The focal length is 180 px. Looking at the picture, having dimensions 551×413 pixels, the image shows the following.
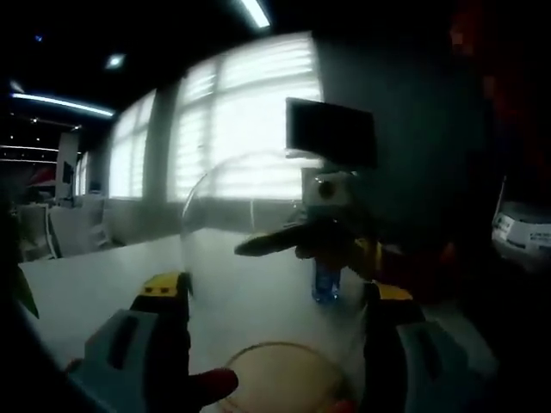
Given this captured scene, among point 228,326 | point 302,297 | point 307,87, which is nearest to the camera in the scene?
point 228,326

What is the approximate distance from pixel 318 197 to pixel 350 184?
0.052m

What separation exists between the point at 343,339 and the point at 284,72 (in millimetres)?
1896

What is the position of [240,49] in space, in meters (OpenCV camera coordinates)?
(-0.464, -1.786, 1.588)

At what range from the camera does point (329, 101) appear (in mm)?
1304

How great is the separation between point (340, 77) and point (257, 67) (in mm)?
858

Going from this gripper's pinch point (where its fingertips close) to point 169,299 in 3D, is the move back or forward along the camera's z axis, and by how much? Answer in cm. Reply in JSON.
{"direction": "back", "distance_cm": 5.1}

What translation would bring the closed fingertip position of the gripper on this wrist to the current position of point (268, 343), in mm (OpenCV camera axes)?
(-17, 190, 110)

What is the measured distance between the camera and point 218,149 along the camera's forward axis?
1671 millimetres

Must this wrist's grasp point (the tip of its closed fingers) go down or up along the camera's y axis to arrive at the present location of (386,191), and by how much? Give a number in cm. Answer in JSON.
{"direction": "up", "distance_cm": 10.8}

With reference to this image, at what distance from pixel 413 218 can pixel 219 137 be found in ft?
5.988

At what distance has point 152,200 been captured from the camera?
1.998 meters

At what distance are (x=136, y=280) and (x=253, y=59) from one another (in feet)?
6.938

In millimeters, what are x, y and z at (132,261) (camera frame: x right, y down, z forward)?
(-569, 237, 503)

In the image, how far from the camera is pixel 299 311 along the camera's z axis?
0.341 metres

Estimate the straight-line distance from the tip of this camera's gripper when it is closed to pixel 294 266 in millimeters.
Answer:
524

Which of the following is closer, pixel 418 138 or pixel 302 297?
pixel 302 297

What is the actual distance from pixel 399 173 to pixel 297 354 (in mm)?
1278

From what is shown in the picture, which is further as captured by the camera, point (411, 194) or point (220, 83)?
point (220, 83)

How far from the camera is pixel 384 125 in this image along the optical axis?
3.692ft

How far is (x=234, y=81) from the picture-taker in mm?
1613

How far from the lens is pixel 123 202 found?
7.347 feet

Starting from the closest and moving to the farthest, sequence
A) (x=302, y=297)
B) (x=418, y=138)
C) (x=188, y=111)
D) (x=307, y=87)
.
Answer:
(x=302, y=297) → (x=418, y=138) → (x=307, y=87) → (x=188, y=111)

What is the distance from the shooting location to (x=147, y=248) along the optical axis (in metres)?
0.672

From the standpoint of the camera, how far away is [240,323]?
295mm

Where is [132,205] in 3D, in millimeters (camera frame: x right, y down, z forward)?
(-2289, 85, 2152)

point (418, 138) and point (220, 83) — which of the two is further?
point (220, 83)
